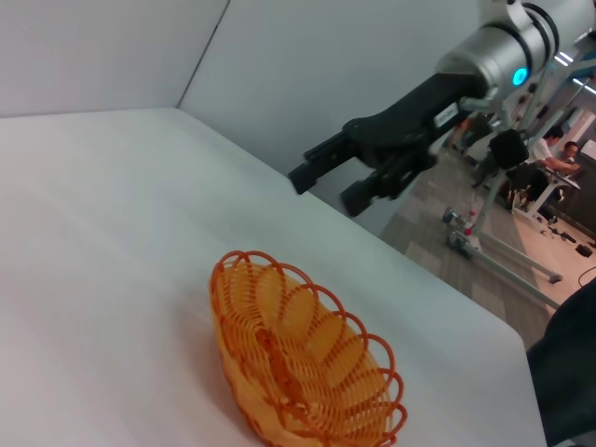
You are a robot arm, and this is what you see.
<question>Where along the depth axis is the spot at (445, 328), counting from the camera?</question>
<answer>I'd estimate 0.622 meters.</answer>
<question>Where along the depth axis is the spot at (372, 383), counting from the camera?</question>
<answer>I'd estimate 0.369 meters.</answer>
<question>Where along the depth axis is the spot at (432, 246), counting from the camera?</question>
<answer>I'd estimate 3.250 meters.</answer>
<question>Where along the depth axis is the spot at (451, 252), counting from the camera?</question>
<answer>I'd estimate 3.335 meters.</answer>
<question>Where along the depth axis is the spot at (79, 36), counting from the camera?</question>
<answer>I'd estimate 0.542 meters.</answer>
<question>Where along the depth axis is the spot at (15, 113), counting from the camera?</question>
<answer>I'd estimate 0.527 meters.</answer>
